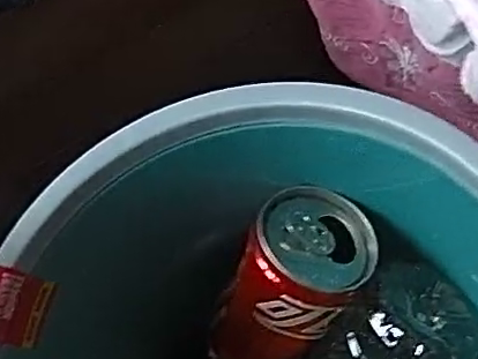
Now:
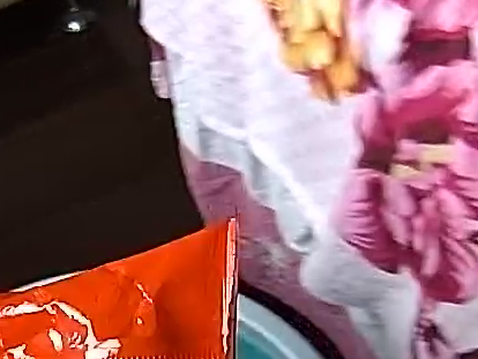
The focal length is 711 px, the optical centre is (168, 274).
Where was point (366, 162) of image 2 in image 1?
out of view
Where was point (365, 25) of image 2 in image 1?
out of view
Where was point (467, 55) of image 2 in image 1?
out of view
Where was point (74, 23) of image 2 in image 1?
out of view
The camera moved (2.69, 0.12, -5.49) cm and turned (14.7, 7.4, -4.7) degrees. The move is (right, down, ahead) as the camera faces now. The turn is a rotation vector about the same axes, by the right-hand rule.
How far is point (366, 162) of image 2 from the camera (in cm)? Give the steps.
In image 1: out of view, so can't triangulate
Estimated depth ≈ 28.2 cm
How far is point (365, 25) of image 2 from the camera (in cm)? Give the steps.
In image 1: out of view, so can't triangulate
Estimated depth ≈ 26.7 cm
